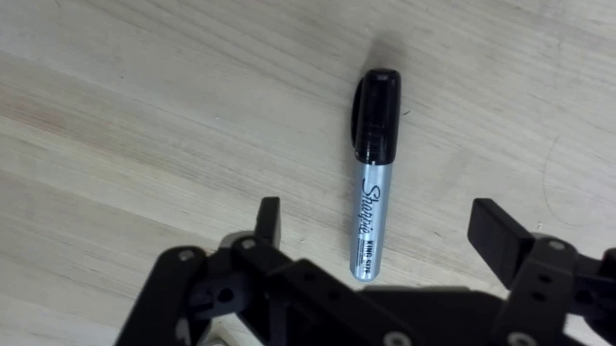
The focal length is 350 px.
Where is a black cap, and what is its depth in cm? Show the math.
Location: (375, 119)
Edges: (372, 163), (379, 69)
Size in pixels = √((379 - 372)² + (163 - 69)²) = 94 px
Actual size ≈ 5.1 cm
Depth = focal length × actual size / size in pixels = 350 × 5.1 / 94 = 19.0 cm
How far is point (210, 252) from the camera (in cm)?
26.4
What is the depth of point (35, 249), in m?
0.276
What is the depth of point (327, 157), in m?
0.222
